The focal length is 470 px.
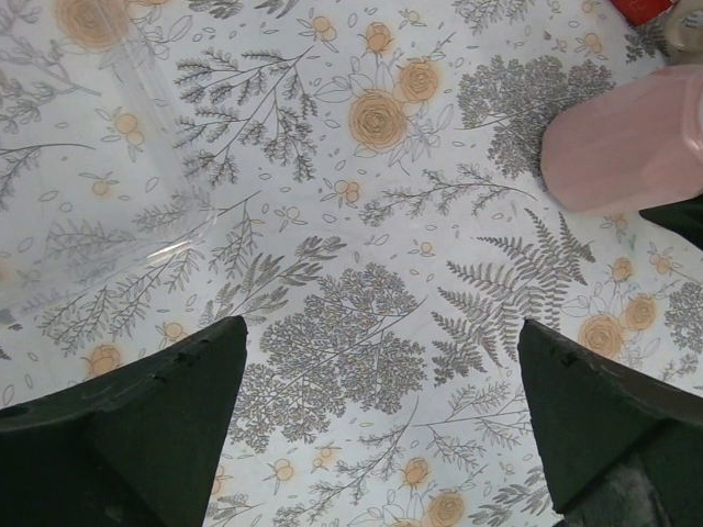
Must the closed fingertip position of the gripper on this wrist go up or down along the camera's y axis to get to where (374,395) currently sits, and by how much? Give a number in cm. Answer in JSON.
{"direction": "down", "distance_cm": 7.2}

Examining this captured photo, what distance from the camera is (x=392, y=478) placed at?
0.333 meters

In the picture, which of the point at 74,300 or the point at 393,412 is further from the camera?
the point at 393,412

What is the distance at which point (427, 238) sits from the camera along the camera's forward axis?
1.083 ft

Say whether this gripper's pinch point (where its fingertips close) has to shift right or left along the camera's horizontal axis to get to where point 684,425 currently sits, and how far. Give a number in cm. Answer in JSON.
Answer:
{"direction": "right", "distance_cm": 3.9}

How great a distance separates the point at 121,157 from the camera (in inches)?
11.81

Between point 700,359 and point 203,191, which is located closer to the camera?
point 203,191

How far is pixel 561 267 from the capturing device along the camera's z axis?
13.63 inches

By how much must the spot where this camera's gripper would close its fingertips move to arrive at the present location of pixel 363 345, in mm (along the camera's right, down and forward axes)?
(0, 36, 177)

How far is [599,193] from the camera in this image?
0.294m

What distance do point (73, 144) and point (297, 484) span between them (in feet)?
0.852

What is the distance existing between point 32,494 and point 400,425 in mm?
292

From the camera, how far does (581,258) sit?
0.348 m

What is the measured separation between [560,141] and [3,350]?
1.230 feet

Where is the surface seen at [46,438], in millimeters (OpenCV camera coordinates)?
(-40, 23, 65)

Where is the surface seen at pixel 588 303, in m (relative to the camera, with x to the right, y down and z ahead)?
(0.183, 0.031, 0.351)

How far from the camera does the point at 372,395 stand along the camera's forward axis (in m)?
0.329

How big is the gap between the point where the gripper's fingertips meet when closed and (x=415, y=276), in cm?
18.5

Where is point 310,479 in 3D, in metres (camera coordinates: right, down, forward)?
(-0.028, 0.148, 0.324)

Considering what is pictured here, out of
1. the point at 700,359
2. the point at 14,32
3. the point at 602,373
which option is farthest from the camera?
the point at 700,359

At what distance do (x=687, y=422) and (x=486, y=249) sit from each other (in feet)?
0.909

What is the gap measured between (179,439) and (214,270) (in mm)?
214

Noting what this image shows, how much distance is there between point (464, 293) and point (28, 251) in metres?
0.278

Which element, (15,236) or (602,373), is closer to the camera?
(602,373)

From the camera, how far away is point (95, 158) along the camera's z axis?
11.72 inches

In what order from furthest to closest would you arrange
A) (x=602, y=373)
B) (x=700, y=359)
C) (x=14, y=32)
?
(x=700, y=359), (x=14, y=32), (x=602, y=373)

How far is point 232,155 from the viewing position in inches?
12.17
